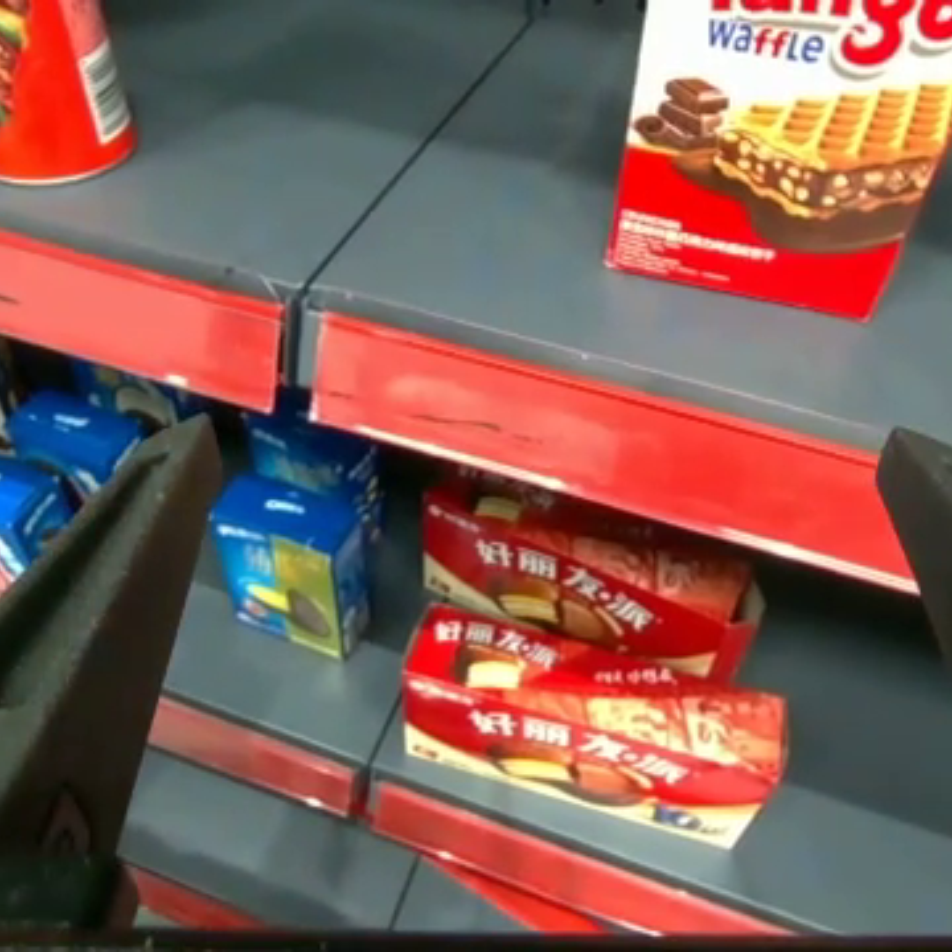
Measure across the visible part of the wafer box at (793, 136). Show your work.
True span ≈ 9.8 cm
Edge pixels: (633, 109), (940, 161)
Span in the image = √((940 - 633)² + (161 - 109)²) = 311 px
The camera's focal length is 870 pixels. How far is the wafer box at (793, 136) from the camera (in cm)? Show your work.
Distance from the camera = focal length × true span / span in the image = 870 × 9.8 / 311 = 27.4 cm
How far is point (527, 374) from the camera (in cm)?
29.6
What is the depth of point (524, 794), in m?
0.610
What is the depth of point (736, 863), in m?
0.593
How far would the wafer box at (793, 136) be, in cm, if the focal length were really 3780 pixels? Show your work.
Distance from the camera = focal length × true span / span in the image = 3780 × 9.8 / 311 = 119.1 cm
